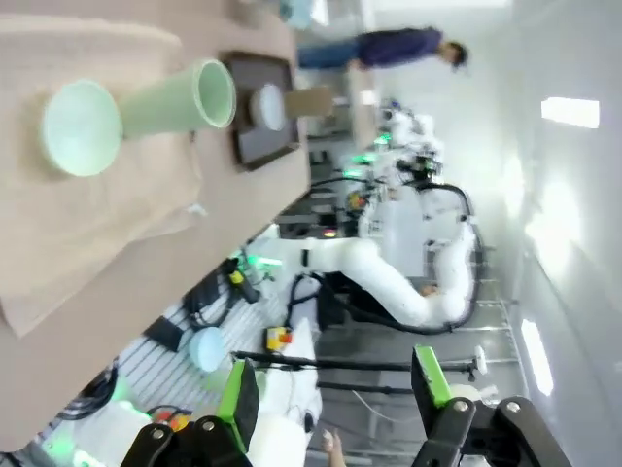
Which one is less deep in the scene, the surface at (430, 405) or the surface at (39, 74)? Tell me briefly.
Going with the surface at (430, 405).
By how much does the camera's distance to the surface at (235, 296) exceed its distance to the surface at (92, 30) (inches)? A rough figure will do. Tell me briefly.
32 inches behind.
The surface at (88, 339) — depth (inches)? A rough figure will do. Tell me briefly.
About 18 inches from the camera.
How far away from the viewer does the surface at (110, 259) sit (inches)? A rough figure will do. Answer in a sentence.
It's roughly 20 inches from the lens.
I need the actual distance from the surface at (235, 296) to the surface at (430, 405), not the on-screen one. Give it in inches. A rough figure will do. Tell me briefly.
Roughly 45 inches.
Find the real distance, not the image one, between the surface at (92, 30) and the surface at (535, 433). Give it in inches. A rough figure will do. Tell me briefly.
24 inches
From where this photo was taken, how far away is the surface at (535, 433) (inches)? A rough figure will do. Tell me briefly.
3 inches or so.
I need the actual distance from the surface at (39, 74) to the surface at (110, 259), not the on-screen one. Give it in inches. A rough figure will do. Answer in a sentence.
My estimate is 12 inches.
